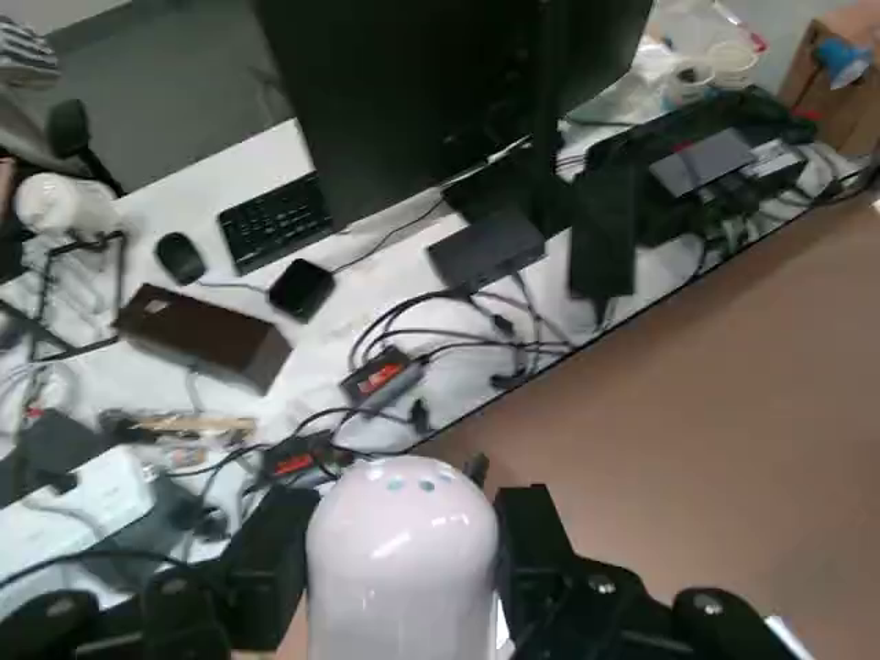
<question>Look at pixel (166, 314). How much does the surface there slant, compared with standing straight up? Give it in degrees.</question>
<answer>88 deg</answer>
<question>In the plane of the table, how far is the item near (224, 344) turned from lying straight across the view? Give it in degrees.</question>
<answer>22 deg</answer>
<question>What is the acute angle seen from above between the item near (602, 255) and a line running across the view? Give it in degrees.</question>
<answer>81 deg</answer>
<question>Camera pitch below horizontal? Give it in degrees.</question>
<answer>57 deg</answer>
